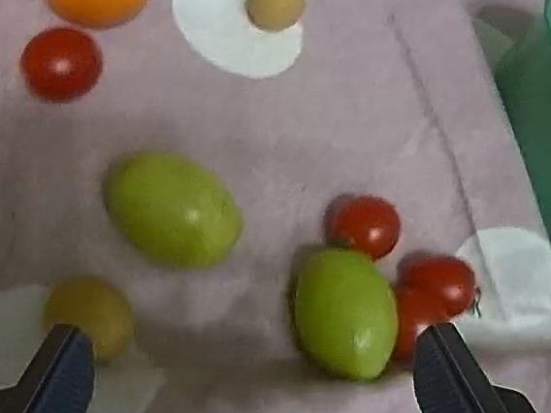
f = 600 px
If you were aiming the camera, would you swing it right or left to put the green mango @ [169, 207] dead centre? left
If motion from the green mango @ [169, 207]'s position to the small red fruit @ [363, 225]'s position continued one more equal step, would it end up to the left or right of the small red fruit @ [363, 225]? right
